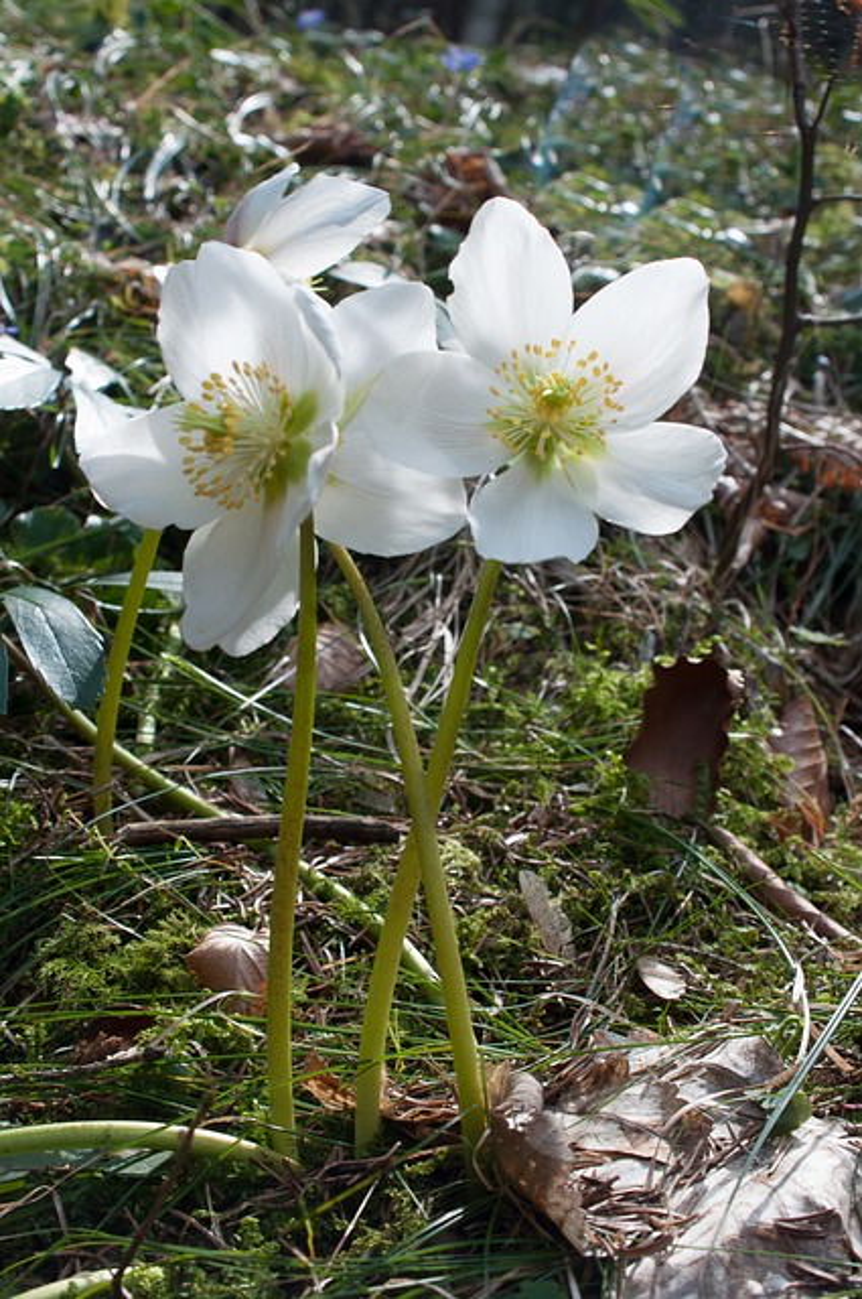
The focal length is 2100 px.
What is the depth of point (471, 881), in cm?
47.2
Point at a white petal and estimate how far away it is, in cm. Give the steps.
Location: (246, 325)
Opposite edges: (165, 289), (337, 370)
Span in pixels = √((337 − 165)² + (370 − 289)²) = 190 px
Physical span ≈ 3.2 cm
Depth = focal length × physical span ÷ span in pixels = 2100 × 3.2 ÷ 190 = 35.4 cm
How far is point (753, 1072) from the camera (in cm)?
40.5
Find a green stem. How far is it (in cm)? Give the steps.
Location: (291, 859)
Opposite edges: (278, 1151), (309, 518)
Span in pixels = √((309 − 278)² + (1151 − 518)²) = 634 px
Physical span ≈ 11.1 cm
Depth = focal length × physical span ÷ span in pixels = 2100 × 11.1 ÷ 634 = 36.8 cm
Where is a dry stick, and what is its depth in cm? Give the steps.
Location: (260, 831)
Opposite edges: (116, 833), (406, 829)
Span in pixels = √((406 − 116)² + (833 − 829)²) = 290 px
Physical span ≈ 6.4 cm
Depth = focal length × physical span ÷ span in pixels = 2100 × 6.4 ÷ 290 = 46.3 cm
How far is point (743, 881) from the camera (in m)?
0.492
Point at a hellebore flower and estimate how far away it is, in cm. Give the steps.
Location: (226, 439)
Opposite edges: (209, 646), (238, 252)
Span in pixels = √((238 − 209)² + (646 − 252)²) = 395 px
Physical span ≈ 6.7 cm
Depth = focal length × physical span ÷ span in pixels = 2100 × 6.7 ÷ 395 = 35.6 cm
